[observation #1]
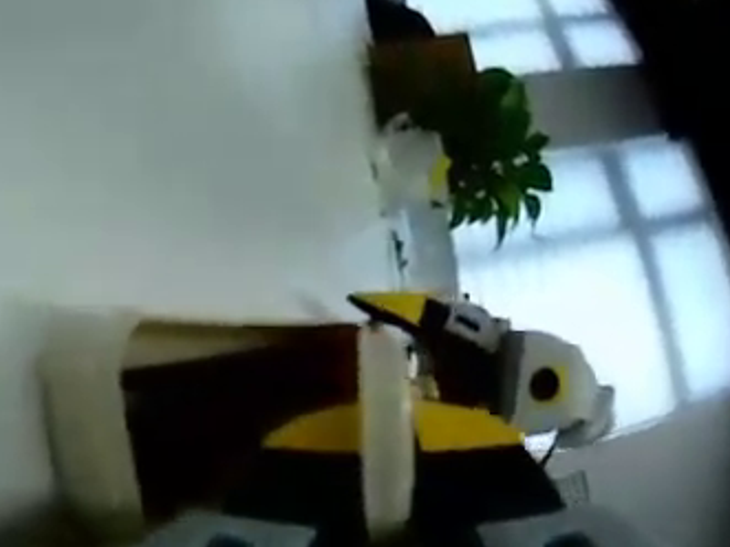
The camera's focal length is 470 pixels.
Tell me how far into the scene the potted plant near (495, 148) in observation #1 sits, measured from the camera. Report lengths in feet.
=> 3.0
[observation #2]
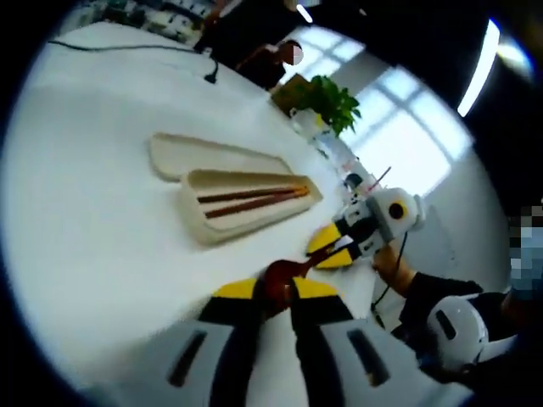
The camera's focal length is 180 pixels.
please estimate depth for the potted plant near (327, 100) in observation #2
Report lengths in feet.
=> 2.6
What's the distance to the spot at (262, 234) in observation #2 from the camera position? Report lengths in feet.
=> 0.6
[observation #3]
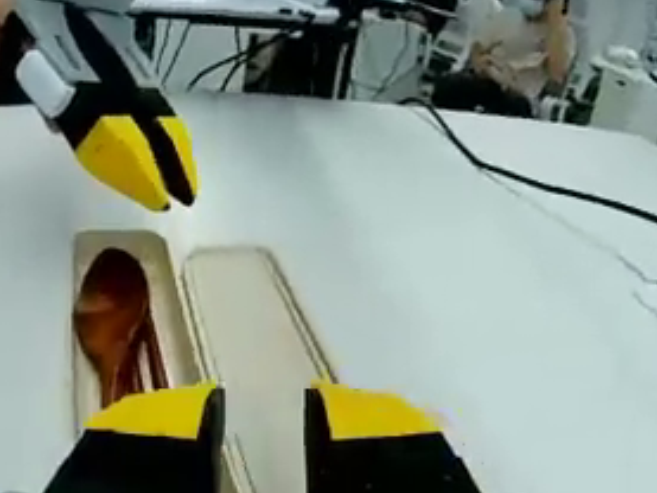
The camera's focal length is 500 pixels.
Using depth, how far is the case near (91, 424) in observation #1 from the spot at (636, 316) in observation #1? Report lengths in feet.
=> 9.2
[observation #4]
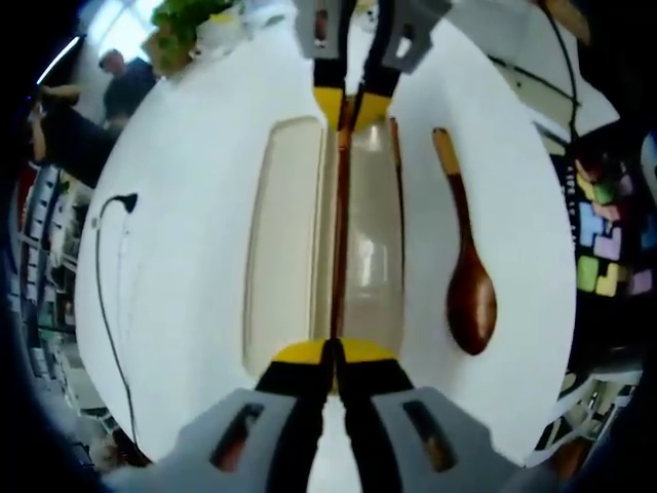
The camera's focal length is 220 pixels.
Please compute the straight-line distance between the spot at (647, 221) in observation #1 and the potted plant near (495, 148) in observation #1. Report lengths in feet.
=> 7.0
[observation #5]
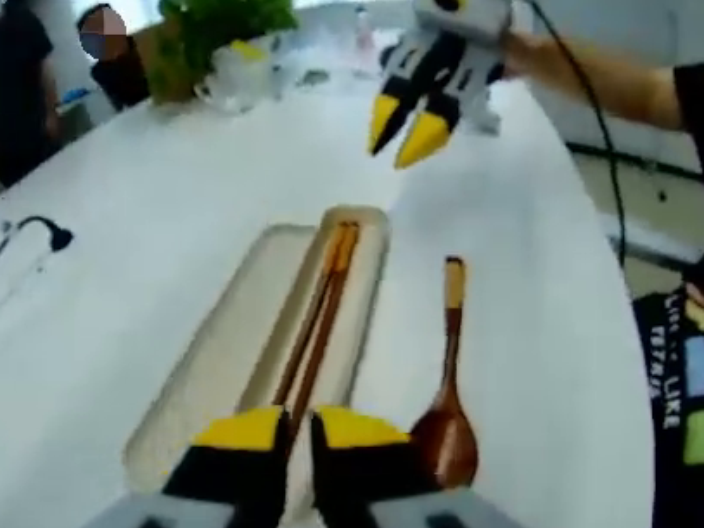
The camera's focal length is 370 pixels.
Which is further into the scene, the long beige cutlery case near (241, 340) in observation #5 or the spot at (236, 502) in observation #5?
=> long beige cutlery case near (241, 340) in observation #5
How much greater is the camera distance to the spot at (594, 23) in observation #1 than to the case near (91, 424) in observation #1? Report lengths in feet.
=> 9.2
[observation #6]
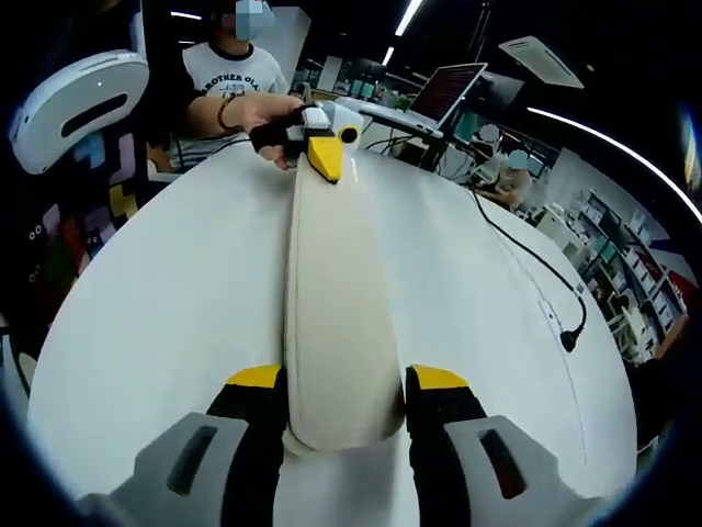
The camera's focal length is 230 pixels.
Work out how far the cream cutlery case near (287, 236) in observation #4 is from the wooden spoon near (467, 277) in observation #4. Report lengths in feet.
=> 0.4
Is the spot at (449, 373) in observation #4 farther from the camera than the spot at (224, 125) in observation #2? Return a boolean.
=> False
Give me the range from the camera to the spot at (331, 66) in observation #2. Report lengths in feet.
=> 7.9
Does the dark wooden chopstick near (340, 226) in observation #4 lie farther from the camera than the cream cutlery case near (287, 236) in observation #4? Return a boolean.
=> False
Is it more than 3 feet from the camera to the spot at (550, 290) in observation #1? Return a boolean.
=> True
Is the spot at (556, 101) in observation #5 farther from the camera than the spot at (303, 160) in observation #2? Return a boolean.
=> True
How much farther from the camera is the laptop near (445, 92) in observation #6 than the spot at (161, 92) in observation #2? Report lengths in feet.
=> 1.0
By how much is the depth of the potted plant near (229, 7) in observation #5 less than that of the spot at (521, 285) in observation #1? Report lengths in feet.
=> 6.1
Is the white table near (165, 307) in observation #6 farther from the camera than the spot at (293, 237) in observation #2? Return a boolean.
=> False
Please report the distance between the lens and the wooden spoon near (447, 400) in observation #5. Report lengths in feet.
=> 0.6
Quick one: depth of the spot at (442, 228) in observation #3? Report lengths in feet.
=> 1.2
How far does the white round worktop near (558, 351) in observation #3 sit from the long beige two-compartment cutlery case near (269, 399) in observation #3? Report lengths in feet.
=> 0.6
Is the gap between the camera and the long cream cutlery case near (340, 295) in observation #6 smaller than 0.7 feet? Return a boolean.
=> True
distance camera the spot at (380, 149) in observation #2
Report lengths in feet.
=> 6.9
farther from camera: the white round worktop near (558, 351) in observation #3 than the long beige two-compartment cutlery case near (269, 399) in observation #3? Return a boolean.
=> True
